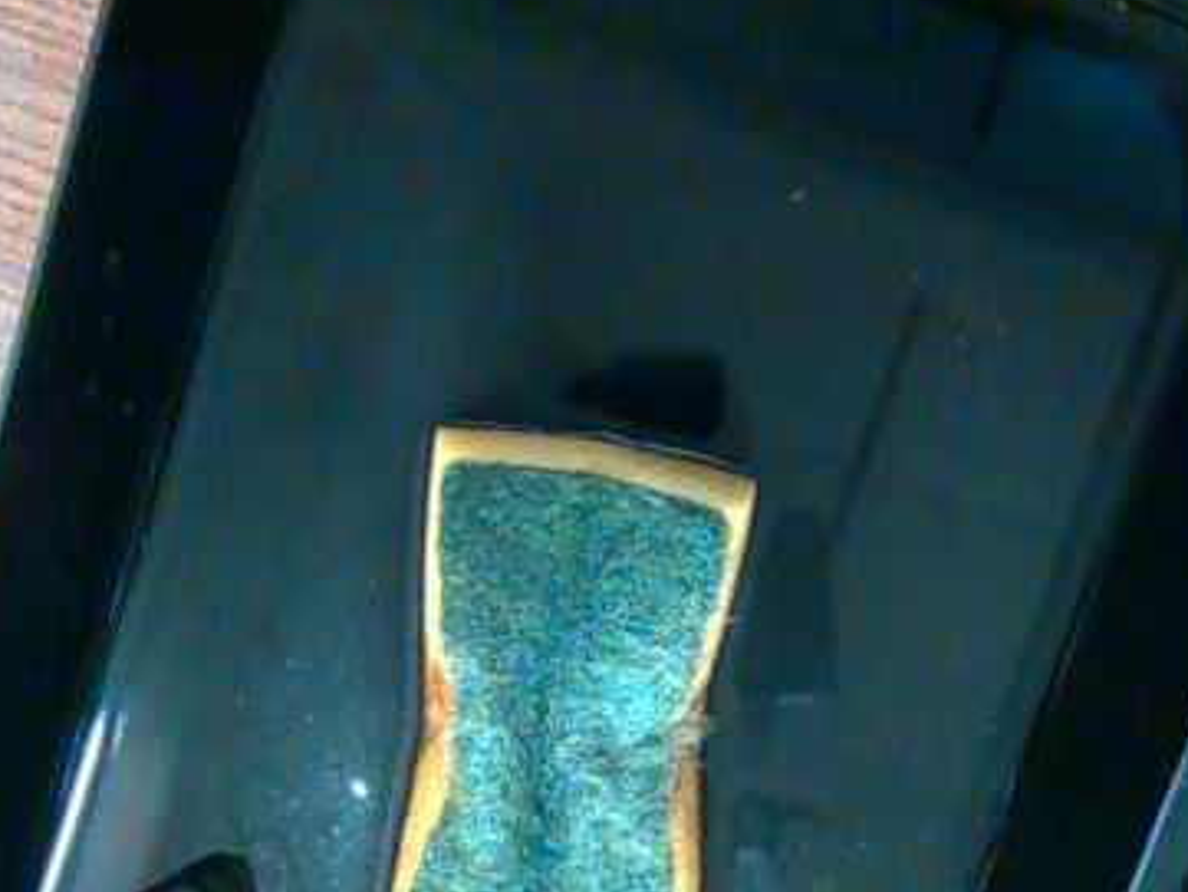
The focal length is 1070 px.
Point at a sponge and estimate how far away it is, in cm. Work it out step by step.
Position in the image: (567, 712)
Opposite edges: (422, 696), (707, 726)
Apparent span = √((707 - 422)² + (726 - 696)²) = 287 px
True span ≈ 4.7 cm
Distance from the camera = focal length × true span / apparent span = 1070 × 4.7 / 287 = 17.5 cm
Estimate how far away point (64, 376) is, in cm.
16.4
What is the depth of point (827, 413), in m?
0.20
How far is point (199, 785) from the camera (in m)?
0.20
